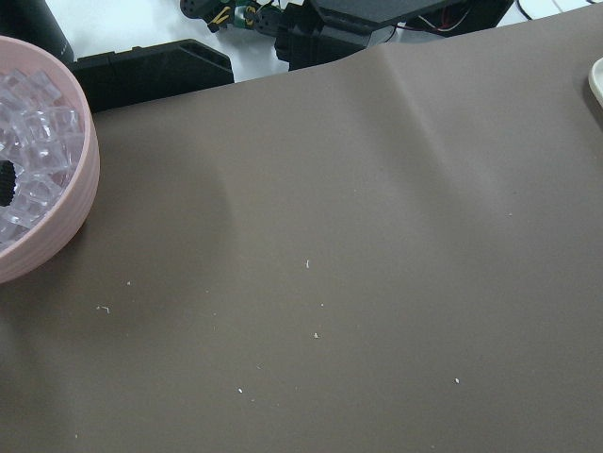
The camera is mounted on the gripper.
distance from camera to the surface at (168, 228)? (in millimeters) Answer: 377
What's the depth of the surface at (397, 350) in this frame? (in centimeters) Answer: 34.6
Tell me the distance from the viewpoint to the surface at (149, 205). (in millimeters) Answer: 384
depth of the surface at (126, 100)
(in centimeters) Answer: 43.0
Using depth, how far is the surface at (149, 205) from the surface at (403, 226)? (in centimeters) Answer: 22.5
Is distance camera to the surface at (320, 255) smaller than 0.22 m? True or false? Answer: false
